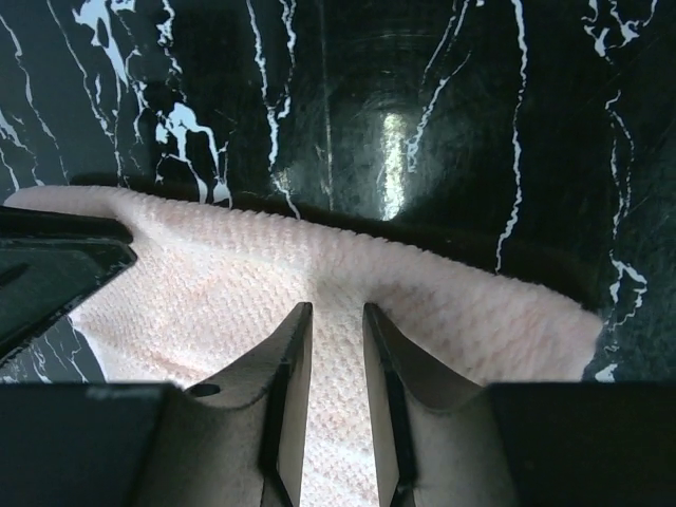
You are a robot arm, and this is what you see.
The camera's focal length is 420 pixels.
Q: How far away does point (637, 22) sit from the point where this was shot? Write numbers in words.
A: nine centimetres
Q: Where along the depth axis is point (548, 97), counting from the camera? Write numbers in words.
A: ten centimetres
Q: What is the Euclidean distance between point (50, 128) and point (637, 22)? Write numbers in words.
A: twenty-three centimetres
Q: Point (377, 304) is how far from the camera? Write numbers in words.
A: fourteen centimetres
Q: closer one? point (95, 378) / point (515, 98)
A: point (515, 98)
